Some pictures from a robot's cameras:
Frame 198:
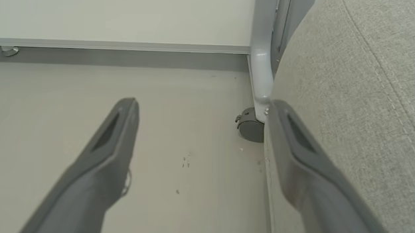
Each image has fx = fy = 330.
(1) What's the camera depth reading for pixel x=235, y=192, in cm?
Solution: 52.7 centimeters
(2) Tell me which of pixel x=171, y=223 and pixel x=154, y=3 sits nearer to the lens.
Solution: Pixel x=171, y=223
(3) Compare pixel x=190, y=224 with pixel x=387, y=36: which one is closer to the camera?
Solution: Pixel x=387, y=36
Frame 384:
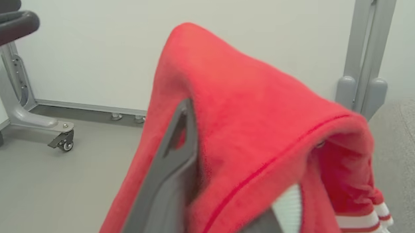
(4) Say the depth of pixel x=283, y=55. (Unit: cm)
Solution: 80.1 centimeters
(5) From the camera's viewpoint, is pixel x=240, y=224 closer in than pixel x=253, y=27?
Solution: Yes
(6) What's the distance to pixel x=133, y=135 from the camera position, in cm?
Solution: 101.7 centimeters
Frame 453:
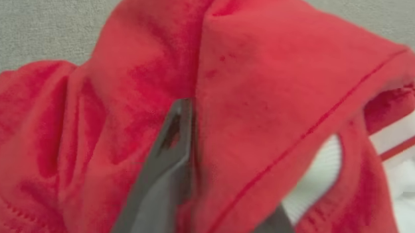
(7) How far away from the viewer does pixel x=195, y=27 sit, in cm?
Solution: 11.1 centimeters
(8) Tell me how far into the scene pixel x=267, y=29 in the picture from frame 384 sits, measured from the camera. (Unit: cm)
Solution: 77.7 centimeters
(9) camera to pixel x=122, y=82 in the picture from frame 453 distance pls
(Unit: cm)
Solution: 10.8 centimeters
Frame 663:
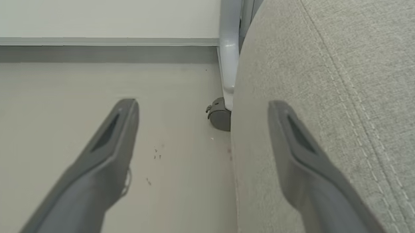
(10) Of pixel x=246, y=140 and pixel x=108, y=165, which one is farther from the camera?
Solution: Pixel x=246, y=140
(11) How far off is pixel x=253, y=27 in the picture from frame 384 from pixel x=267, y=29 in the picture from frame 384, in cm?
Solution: 3.4 centimeters
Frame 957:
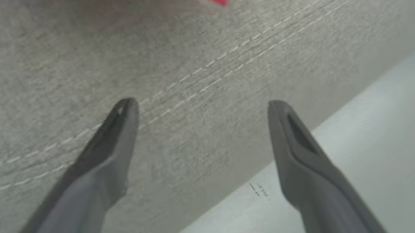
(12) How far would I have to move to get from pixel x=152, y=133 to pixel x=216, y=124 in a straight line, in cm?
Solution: 3.3 centimeters
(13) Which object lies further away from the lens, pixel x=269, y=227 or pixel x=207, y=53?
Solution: Pixel x=269, y=227
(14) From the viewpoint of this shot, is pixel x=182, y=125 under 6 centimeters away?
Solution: No
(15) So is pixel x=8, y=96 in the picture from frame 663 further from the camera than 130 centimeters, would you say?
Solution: No
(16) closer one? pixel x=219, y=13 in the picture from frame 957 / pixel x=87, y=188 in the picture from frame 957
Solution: Pixel x=87, y=188 in the picture from frame 957
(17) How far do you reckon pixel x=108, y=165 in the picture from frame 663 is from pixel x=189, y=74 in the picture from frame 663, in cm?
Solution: 63.6 centimeters
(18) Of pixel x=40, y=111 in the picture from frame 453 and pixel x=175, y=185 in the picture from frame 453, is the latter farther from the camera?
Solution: No
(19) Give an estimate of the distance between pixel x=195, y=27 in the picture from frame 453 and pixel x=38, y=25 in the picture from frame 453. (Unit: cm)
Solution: 14.4 centimeters
